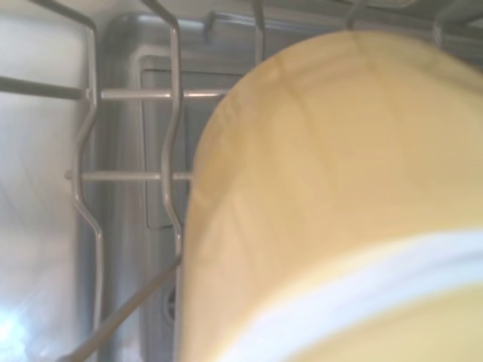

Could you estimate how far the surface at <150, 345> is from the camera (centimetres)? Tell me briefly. 30.6 cm from the camera.
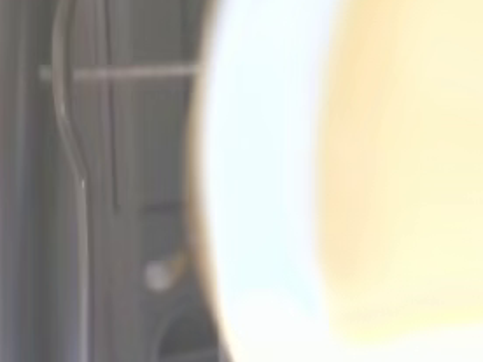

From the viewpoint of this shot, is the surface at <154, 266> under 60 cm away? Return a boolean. True
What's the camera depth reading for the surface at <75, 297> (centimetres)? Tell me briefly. It's about 35.5 cm away.
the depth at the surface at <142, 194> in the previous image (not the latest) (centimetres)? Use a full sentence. The surface at <142, 194> in the previous image (not the latest) sits about 29.2 cm away.
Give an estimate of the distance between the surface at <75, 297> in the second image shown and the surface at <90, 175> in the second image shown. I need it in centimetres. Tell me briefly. About 4.2 cm.
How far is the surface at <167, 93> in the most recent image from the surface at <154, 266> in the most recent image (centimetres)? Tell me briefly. 5.9 cm
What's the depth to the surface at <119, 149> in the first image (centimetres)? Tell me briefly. About 28.7 cm.
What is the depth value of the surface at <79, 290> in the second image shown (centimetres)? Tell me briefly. It's about 35.5 cm away.
